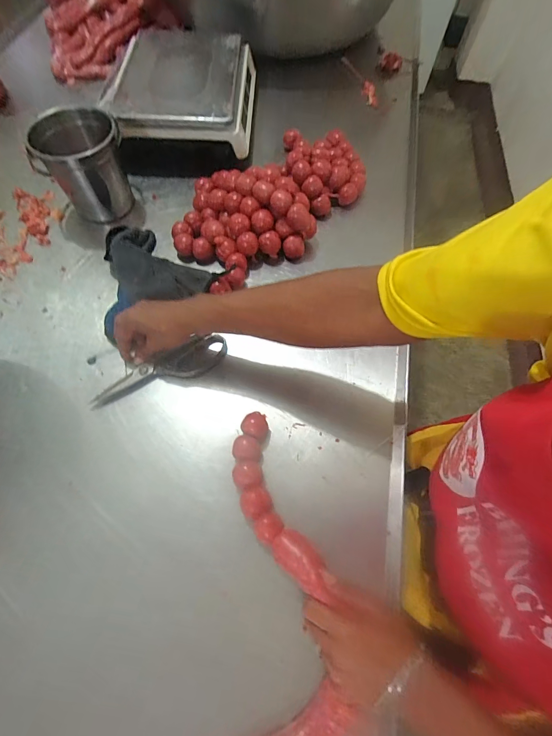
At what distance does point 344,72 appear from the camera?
0.843 metres

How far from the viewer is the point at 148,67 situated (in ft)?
2.320

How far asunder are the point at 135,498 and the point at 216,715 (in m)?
0.240

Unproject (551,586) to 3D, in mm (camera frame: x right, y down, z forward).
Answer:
(168, 133, 210)

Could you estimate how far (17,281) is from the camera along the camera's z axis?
22.62 inches

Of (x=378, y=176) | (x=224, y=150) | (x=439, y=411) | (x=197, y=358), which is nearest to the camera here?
(x=197, y=358)

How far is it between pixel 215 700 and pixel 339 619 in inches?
6.09

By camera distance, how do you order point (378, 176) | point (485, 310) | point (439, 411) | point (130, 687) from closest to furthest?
point (485, 310)
point (130, 687)
point (378, 176)
point (439, 411)

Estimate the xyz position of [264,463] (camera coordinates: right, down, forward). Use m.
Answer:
(-0.016, 0.128, 0.462)

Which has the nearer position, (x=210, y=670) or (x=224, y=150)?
(x=210, y=670)

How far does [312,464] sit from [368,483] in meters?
0.078

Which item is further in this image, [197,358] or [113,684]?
[197,358]

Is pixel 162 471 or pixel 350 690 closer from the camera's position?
pixel 350 690

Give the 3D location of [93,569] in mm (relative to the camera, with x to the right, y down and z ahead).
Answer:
(-219, 242, 414)

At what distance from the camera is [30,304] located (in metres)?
0.560

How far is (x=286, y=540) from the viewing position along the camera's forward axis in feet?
1.307

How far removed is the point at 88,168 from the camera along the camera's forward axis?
561mm

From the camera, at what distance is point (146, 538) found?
0.427 meters

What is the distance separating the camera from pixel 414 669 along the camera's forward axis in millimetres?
319

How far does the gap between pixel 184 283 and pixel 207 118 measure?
30.6 centimetres

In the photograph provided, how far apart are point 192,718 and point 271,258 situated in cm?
60.4

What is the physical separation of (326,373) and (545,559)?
34.2 centimetres

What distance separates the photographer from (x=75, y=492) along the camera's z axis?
1.471 ft
